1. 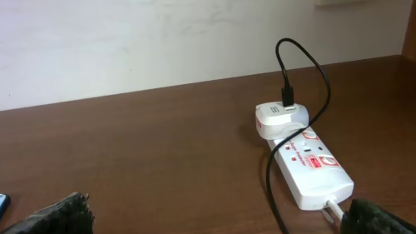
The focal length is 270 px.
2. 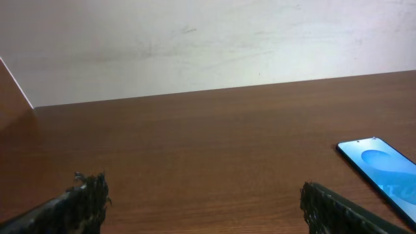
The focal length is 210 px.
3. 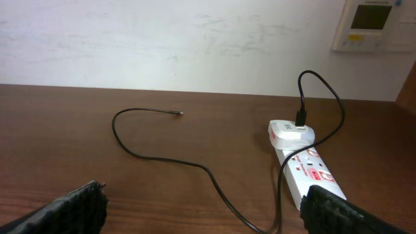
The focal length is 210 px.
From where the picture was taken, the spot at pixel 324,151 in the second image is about 356 millimetres away.
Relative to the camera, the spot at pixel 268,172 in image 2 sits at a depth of 329 millimetres.
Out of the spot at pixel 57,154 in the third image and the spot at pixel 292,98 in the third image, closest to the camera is the spot at pixel 57,154 in the third image.
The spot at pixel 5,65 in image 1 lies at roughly 567 millimetres from the camera.
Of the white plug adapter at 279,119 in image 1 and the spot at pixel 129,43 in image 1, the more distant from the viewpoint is the spot at pixel 129,43 in image 1.
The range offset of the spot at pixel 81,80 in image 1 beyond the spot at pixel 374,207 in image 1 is 521 millimetres.
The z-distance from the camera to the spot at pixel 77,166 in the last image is 345 millimetres.
